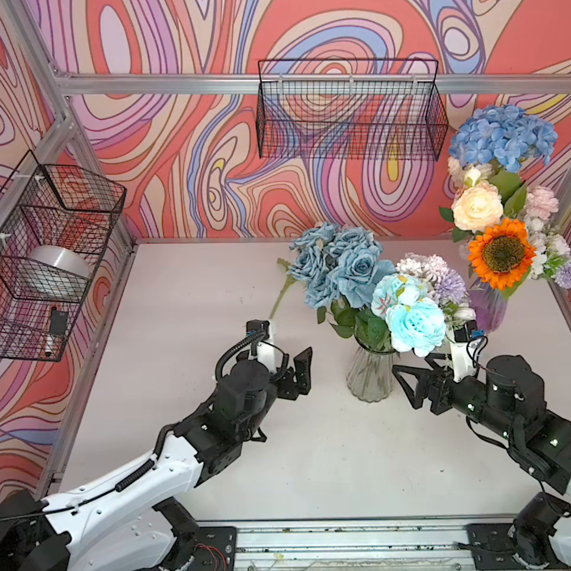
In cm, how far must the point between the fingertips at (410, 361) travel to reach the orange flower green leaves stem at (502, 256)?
23.6
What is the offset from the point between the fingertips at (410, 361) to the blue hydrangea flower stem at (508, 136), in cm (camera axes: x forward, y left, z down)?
-1.2, -16.8, -39.2
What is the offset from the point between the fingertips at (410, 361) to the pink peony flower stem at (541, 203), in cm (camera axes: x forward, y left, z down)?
9.4, -27.9, -29.5
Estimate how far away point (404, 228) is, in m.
1.26
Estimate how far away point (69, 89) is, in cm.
91.2
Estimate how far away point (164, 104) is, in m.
0.98
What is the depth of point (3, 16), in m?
0.79
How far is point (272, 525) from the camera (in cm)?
77.7
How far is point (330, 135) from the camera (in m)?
1.05
